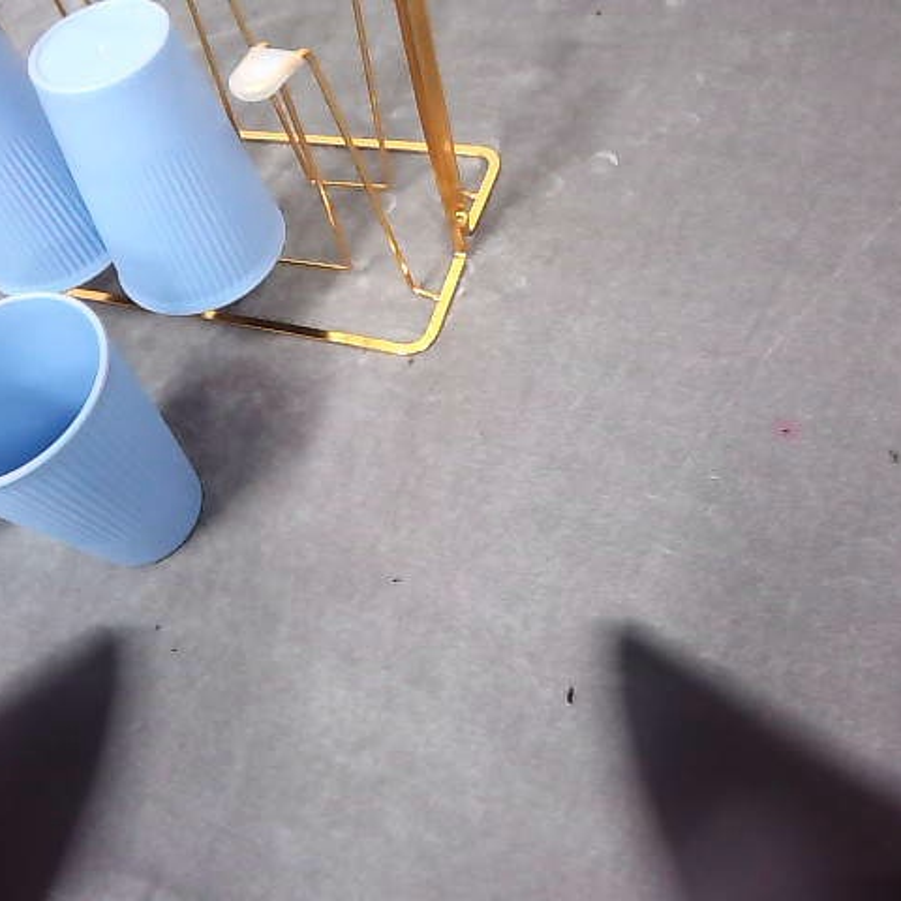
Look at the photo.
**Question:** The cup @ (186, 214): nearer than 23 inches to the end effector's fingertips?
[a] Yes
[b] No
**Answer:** a

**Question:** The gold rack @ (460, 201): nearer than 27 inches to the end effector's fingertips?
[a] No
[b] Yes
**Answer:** b

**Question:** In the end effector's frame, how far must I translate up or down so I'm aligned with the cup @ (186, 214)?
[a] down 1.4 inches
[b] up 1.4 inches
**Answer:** b

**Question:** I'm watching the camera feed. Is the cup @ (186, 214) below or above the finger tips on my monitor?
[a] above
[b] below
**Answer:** a

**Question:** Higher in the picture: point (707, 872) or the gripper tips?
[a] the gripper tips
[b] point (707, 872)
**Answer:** a

